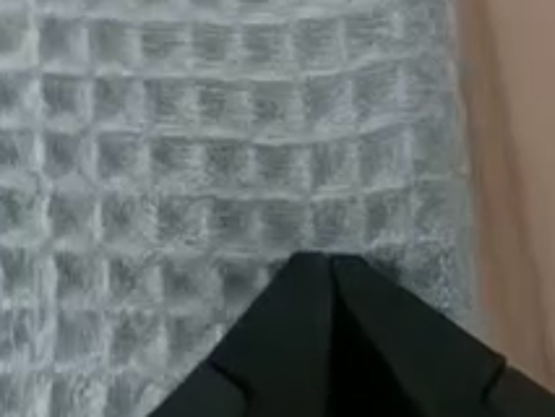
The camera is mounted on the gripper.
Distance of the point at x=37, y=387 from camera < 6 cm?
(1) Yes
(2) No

2

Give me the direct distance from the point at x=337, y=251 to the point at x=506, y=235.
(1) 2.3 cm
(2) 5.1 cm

1

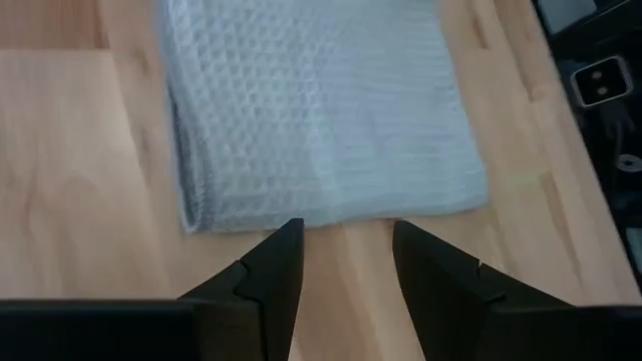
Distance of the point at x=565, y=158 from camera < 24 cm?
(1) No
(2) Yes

1

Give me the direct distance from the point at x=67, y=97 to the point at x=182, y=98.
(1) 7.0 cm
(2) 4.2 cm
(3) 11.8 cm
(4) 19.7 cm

2

